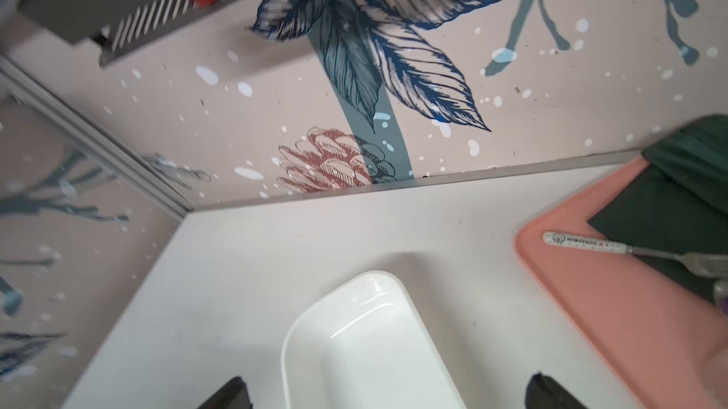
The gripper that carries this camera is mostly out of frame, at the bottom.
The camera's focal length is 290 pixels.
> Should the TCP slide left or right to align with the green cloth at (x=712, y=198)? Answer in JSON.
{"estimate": "right"}
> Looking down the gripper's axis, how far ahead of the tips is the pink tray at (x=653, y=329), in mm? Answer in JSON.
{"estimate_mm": 148}
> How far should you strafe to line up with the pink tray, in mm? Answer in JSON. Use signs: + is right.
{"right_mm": 257}
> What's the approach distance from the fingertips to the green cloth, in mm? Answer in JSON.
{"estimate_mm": 234}
